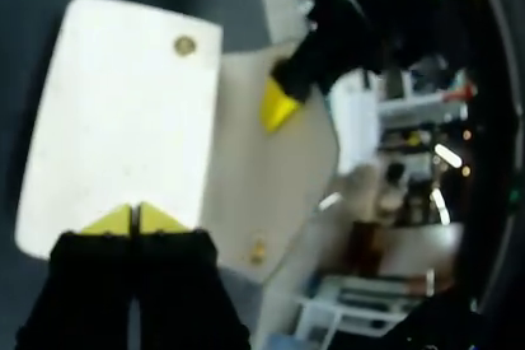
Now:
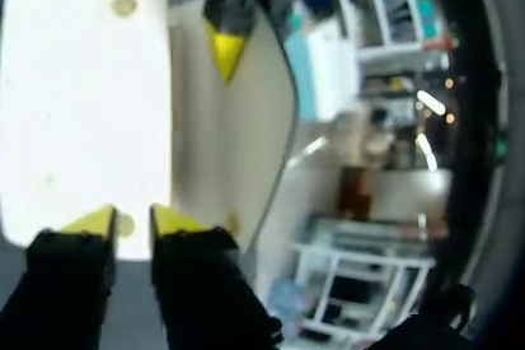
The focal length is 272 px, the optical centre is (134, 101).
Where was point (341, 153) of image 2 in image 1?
[355, 208]
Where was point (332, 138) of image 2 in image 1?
[347, 193]
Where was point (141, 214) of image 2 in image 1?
hidden
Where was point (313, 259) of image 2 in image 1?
[315, 313]
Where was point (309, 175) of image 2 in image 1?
[321, 229]
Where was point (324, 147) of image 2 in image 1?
[339, 202]
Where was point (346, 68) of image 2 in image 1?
[367, 121]
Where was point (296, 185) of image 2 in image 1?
[308, 239]
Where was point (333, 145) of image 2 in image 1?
[348, 200]
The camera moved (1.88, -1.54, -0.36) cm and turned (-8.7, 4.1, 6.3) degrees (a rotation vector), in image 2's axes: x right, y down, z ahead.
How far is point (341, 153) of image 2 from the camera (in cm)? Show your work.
Match in image 1: (355, 208)
Lens distortion: too large to triangulate
Estimated depth ≈ 283.1 cm
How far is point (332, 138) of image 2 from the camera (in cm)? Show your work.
Match in image 1: (347, 193)
Lens distortion: too large to triangulate
Estimated depth ≈ 288.7 cm
